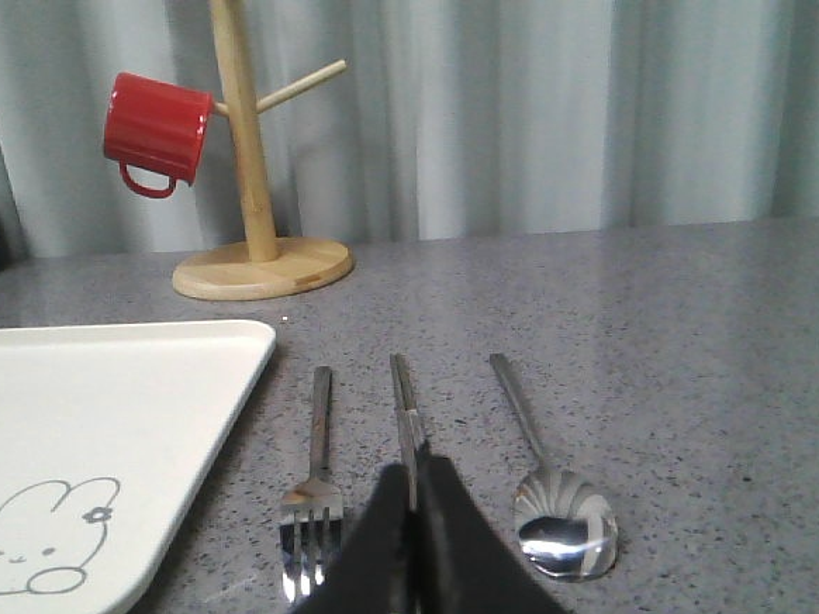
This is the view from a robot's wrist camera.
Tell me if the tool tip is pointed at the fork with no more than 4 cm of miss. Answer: no
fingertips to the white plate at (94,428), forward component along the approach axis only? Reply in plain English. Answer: Approx. 21.0 cm.
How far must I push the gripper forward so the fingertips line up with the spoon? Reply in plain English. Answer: 11.0 cm in the pointing direction.
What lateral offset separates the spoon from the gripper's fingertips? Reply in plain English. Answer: For the spoon: 5.4 cm right.
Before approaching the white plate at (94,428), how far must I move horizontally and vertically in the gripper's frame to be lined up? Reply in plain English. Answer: The gripper should go 16.0 cm left and 10.2 cm down.
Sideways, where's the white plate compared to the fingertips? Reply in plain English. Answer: Around 16.0 cm left.
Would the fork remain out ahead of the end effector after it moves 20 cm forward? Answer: no
